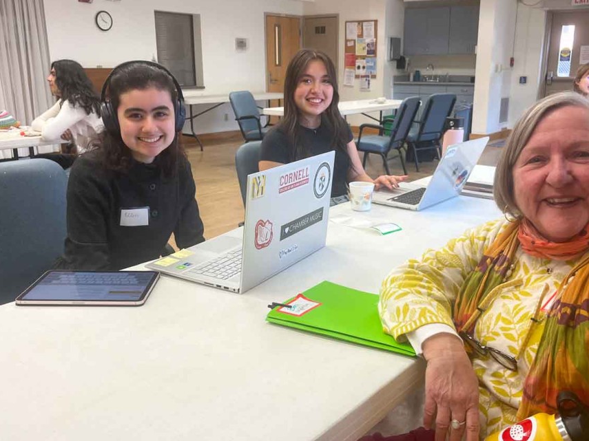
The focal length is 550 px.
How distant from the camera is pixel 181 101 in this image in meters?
1.81

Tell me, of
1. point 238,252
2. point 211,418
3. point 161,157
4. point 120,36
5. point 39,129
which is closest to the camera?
point 211,418

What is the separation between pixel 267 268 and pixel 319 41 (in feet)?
30.4

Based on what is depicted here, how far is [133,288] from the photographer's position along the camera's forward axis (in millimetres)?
1228

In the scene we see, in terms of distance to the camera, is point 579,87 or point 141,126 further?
point 579,87

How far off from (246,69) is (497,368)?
28.4 ft

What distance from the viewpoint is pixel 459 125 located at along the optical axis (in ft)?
9.01

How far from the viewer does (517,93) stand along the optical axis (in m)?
9.01

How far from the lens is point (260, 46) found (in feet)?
30.3

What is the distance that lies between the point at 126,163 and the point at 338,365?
1006 mm

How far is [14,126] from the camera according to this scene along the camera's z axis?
15.1 ft

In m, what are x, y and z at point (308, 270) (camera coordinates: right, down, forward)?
(0.03, 0.12, 1.37)

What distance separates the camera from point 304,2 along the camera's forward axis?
32.5 ft

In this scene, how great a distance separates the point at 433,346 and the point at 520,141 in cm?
42

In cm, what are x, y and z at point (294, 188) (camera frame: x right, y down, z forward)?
(0, -8, 128)

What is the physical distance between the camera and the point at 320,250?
4.97ft

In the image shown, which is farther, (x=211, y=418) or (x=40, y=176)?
(x=40, y=176)

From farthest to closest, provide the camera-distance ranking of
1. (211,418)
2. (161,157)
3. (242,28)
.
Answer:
(242,28)
(161,157)
(211,418)

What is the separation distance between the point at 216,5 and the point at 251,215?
8.09 meters

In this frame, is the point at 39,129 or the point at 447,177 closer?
the point at 447,177

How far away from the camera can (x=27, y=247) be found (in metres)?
1.73

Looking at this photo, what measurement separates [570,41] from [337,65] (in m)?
3.83

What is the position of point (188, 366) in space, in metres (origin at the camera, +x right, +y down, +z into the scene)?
(-0.18, 0.25, 0.93)
